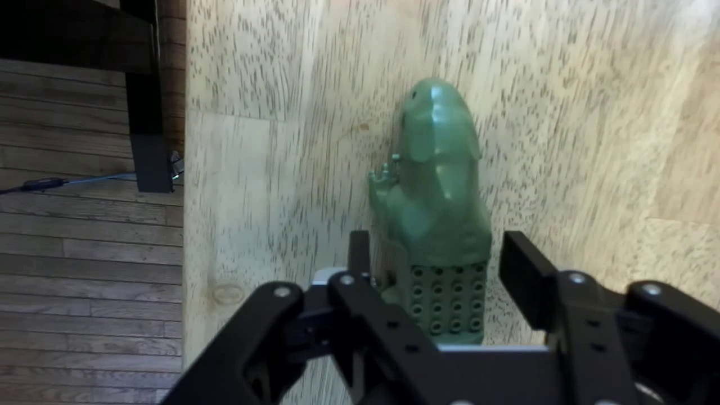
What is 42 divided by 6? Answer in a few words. It is 7.
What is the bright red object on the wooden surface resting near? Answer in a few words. The object is green, not red; it's near the gripper.
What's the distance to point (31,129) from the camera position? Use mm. about 958 millimeters
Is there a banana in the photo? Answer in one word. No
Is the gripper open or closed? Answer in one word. Open
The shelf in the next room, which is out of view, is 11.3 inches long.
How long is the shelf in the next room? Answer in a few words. 11.3 inches
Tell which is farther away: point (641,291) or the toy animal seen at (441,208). the toy animal seen at (441,208)
